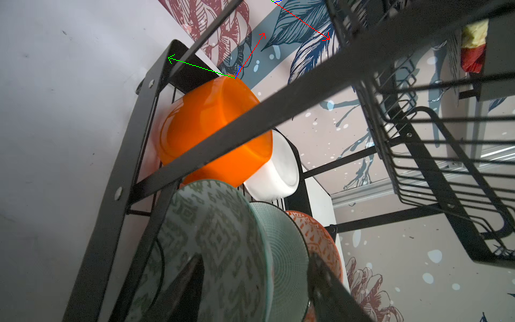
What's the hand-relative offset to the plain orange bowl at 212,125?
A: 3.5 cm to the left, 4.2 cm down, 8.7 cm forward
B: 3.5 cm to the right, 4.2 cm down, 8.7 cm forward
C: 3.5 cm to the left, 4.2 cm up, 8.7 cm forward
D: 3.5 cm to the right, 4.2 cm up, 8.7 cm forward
C
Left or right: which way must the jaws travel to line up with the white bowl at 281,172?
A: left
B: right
B
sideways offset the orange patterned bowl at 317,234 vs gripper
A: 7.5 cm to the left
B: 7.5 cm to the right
B
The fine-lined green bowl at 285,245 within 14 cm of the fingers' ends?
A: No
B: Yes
B
